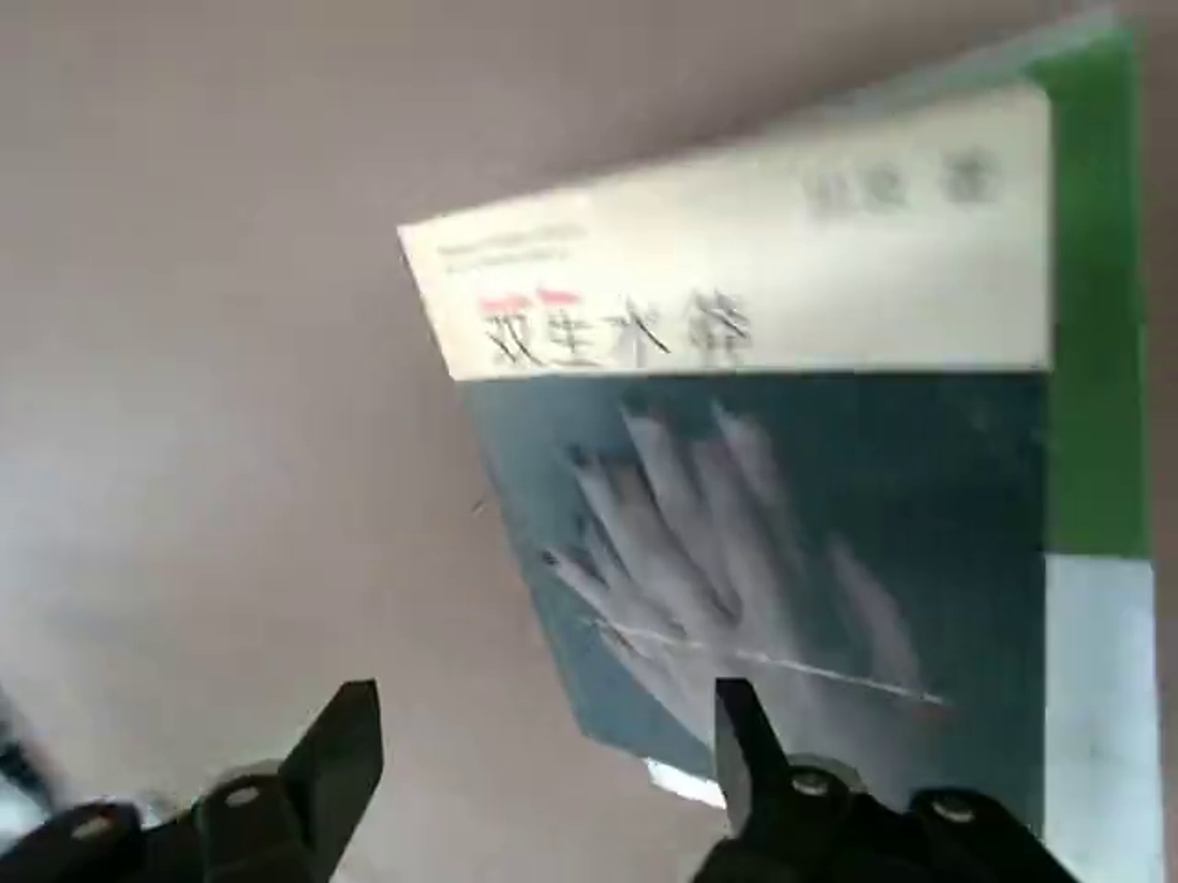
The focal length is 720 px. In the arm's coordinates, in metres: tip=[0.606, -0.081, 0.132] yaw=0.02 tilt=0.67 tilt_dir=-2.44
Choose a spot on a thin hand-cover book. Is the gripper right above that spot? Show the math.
Thin hand-cover book: pixel (792, 536)
Going straight down, the gripper lands at: (693, 523)
Gap right in the image ≈ 0.029 m
Gap up in the image ≈ 0.006 m
Image right, in the arm's axes = (cos(yaw), sin(yaw)) = (cos(0.02), sin(0.02)) = (1.000, 0.020)
Image up, in the arm's axes = (-sin(yaw), cos(yaw)) = (-0.020, 1.000)
Move = gap right · image right + gap up · image up = 0.029 · (1.000, 0.020) + 0.006 · (-0.020, 1.000) = (0.029, 0.007) m
New position = tip + move = (0.606, -0.081) + (0.029, 0.007) = (0.635, -0.074) m
Distance to move = √(0.029² + 0.007²) = 0.030 m
Lined up (within 0.02 m)? 0.030 ≥ 0.02, so no
